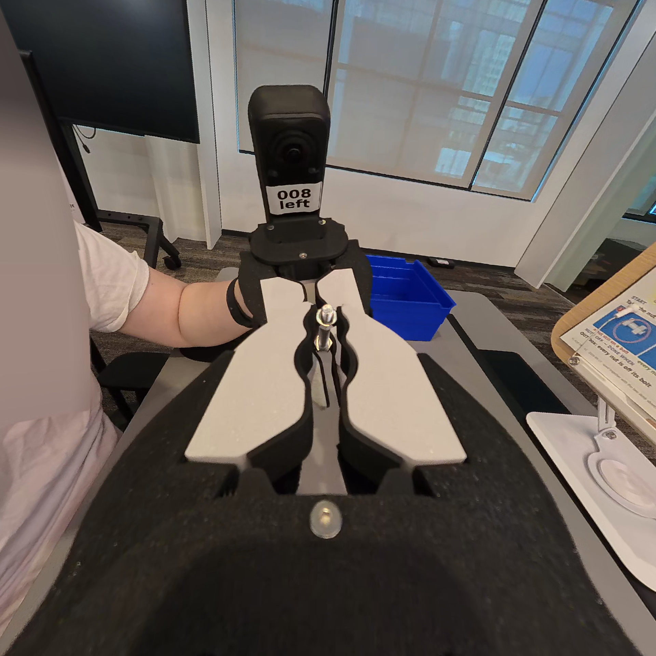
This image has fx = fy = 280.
### In terms of depth, which comes first from the camera: the surface at (409, 375) or the surface at (584, 24)?
the surface at (409, 375)

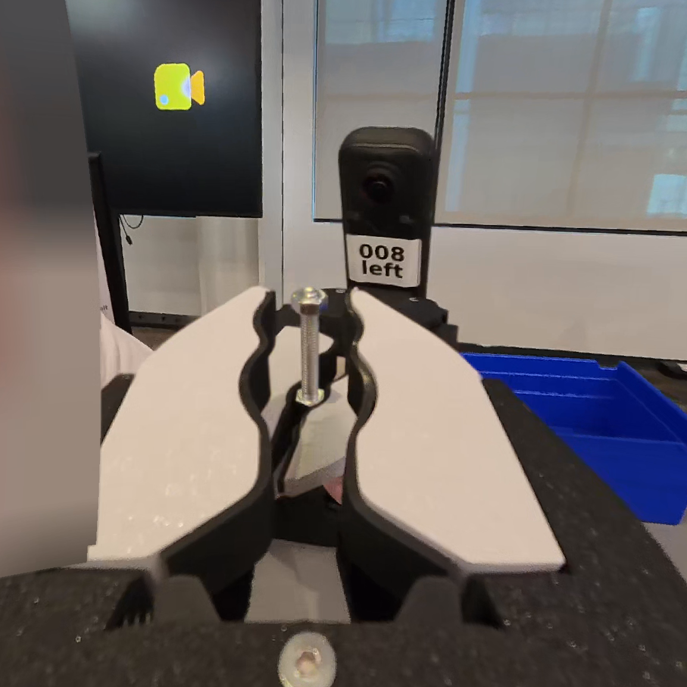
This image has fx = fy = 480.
### In terms of depth, which comes first from the camera: the surface at (414, 543) or the surface at (530, 24)?
the surface at (414, 543)

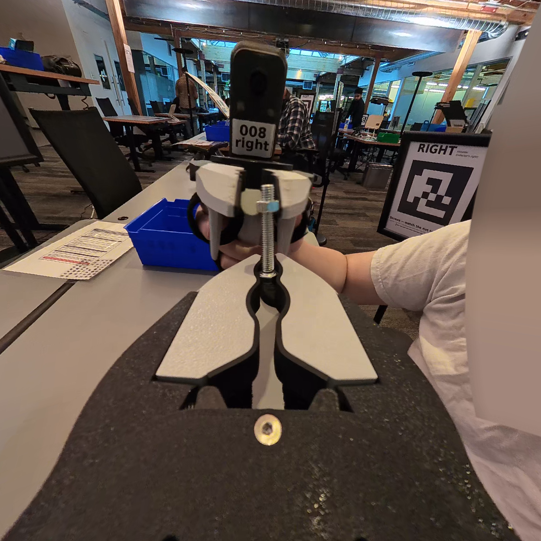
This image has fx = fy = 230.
### In terms of depth, which comes first from the camera: the surface at (440, 380) or the surface at (405, 29)?
the surface at (440, 380)

